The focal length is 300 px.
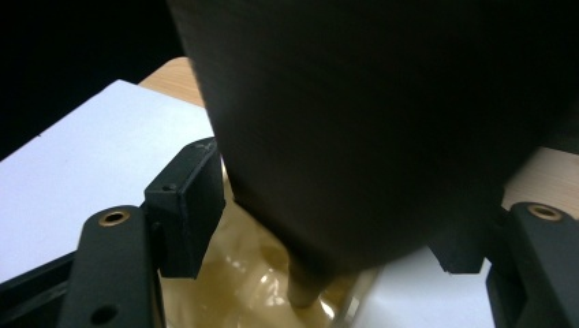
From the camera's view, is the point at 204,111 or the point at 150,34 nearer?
the point at 204,111

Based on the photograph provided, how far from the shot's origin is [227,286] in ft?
0.697

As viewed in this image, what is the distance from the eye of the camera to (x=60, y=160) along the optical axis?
0.326 meters

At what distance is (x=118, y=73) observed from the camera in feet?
2.993

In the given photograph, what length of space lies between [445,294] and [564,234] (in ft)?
0.500

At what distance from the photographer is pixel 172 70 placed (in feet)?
1.483

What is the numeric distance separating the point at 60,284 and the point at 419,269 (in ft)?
0.667

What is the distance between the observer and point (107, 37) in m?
0.861

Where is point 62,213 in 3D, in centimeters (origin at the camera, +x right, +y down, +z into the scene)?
(-21.5, 4.7, 27.9)

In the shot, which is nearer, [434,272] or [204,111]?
[434,272]

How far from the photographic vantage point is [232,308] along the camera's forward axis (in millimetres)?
203

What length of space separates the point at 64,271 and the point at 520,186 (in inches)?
12.42

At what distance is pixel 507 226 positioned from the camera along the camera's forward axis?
7.2 cm

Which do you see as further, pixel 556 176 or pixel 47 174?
pixel 47 174

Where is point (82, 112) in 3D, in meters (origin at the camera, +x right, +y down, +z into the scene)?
(-0.264, -0.065, 0.377)

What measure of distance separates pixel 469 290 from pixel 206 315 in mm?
175

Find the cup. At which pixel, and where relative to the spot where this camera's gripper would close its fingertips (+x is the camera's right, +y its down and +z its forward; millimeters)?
(247, 293), offset (-38, 84, 96)

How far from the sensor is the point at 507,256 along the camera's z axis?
0.230 feet
